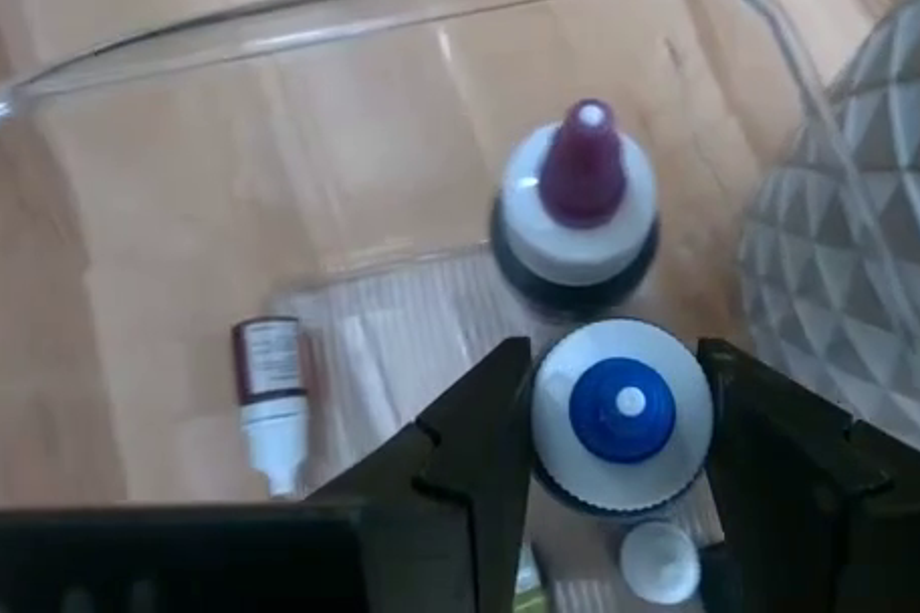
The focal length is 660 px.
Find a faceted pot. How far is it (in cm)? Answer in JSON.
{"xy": [912, 190], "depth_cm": 10.4}
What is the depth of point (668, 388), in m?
0.089
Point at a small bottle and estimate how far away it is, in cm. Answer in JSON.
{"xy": [267, 390], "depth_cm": 18.0}
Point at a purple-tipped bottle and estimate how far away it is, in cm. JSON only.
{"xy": [582, 190], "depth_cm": 10.0}
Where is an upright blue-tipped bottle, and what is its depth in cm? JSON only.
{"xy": [624, 406], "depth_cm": 8.7}
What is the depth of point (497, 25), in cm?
23.6
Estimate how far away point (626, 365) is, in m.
0.089
